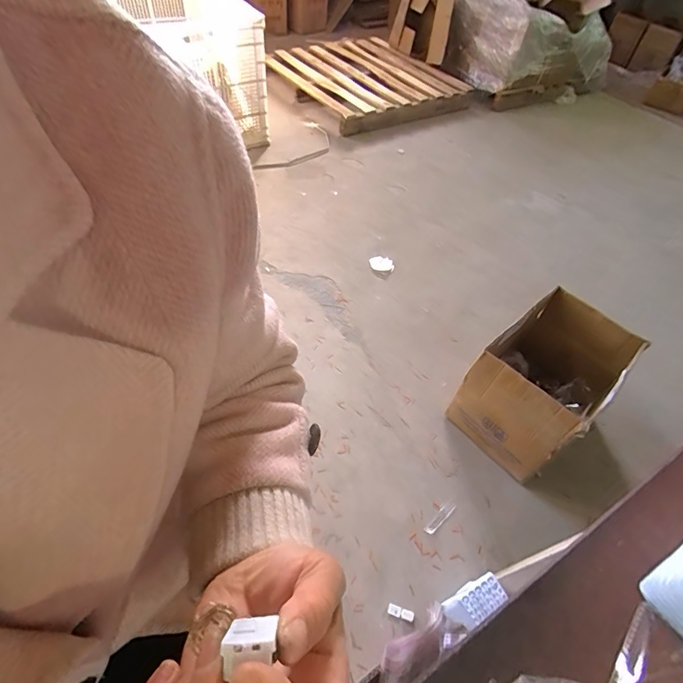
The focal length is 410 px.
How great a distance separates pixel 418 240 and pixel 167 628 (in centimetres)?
161.7

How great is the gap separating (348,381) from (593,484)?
71.8cm

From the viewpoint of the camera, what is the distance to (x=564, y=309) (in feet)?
3.687

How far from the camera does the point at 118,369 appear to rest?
19.2 cm

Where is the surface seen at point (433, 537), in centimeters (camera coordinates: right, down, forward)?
(22.5, 47.7, 100.7)

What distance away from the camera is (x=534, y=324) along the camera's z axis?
120.3 centimetres

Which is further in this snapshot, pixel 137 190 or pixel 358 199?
pixel 358 199

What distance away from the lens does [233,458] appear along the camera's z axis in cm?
28.6

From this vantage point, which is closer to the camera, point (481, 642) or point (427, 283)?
point (481, 642)

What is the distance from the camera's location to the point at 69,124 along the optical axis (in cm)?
17.1

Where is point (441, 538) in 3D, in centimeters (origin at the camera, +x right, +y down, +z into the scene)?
(24.2, 47.9, 100.5)

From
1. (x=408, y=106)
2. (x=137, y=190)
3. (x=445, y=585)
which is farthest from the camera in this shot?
(x=408, y=106)

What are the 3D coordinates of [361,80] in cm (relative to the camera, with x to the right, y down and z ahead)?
(12.0, -157.3, 249.6)

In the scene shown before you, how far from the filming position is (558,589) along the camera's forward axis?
306mm

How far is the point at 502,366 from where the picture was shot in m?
0.971

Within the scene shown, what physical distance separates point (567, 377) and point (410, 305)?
0.547 meters

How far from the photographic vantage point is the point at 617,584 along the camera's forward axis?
30.9 centimetres

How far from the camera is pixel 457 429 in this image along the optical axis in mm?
1180

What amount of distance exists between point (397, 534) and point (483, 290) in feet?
3.116

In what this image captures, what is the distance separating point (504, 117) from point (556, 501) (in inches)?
88.56

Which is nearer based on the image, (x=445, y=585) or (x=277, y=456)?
(x=277, y=456)

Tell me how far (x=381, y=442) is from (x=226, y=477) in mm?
914

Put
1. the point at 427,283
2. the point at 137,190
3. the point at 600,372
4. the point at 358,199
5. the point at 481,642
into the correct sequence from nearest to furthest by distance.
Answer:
the point at 137,190, the point at 481,642, the point at 600,372, the point at 427,283, the point at 358,199
